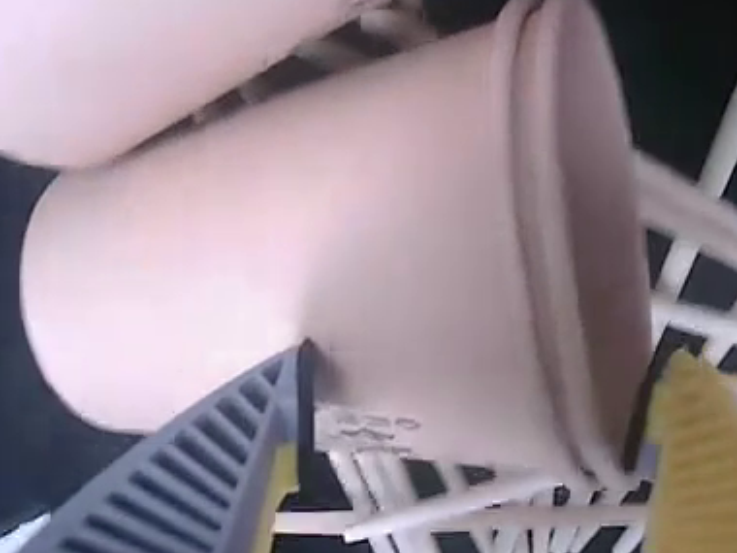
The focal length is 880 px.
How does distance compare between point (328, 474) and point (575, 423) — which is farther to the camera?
point (328, 474)

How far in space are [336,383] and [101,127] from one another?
2.03 inches

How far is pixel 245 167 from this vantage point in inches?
5.08

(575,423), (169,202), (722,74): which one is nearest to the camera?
(575,423)

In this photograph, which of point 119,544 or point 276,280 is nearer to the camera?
point 119,544

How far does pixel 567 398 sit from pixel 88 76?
3.03 inches

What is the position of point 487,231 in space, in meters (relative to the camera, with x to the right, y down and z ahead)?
(0.014, -0.005, 0.105)

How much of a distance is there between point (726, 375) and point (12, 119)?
0.551 ft

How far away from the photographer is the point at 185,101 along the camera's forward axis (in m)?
0.132

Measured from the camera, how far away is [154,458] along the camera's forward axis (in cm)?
10.2

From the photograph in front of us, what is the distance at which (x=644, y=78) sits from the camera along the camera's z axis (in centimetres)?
17.1

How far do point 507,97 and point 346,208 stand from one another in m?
0.027

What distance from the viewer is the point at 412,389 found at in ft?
0.400

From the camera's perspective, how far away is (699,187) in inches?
7.10

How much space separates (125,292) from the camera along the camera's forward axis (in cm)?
14.3

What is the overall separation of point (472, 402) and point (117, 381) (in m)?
0.065

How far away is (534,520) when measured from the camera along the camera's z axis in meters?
0.242

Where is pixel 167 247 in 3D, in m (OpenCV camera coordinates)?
(-0.031, -0.005, 0.137)

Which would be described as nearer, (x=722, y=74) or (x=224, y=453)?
(x=224, y=453)

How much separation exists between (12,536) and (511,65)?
0.737 feet

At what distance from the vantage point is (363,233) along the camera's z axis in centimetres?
11.6

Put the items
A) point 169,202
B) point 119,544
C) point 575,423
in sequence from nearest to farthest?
point 119,544
point 575,423
point 169,202

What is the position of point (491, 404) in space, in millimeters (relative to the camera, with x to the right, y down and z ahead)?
(16, 17, 116)
